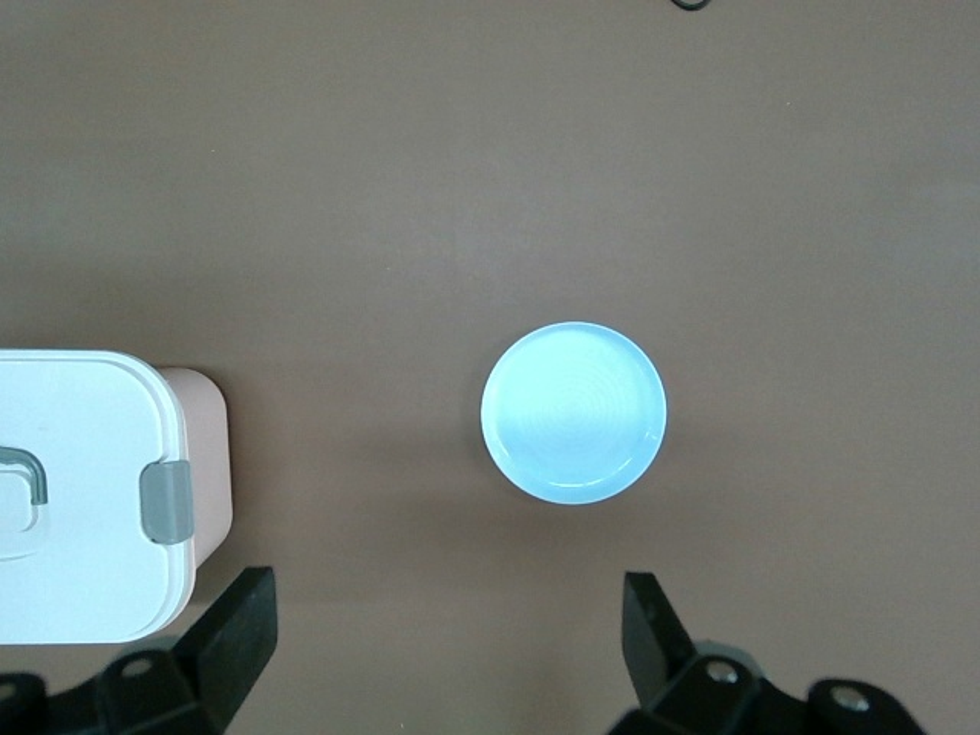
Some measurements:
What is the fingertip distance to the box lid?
440 millimetres
